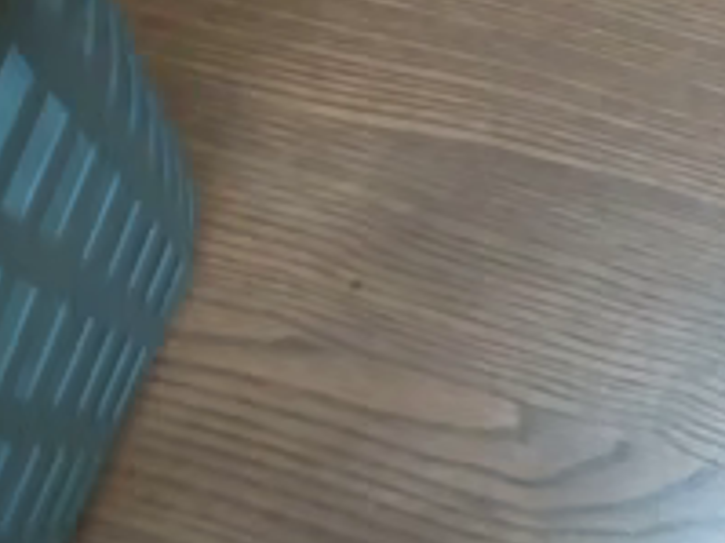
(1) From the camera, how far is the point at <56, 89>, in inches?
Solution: 9.9 in
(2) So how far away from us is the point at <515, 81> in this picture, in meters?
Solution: 0.444 m
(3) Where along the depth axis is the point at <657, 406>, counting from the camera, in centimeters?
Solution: 40.9 cm
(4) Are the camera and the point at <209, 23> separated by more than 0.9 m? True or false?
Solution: false
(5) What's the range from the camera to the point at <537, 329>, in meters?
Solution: 0.422 m
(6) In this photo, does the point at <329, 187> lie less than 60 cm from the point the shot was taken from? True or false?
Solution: true
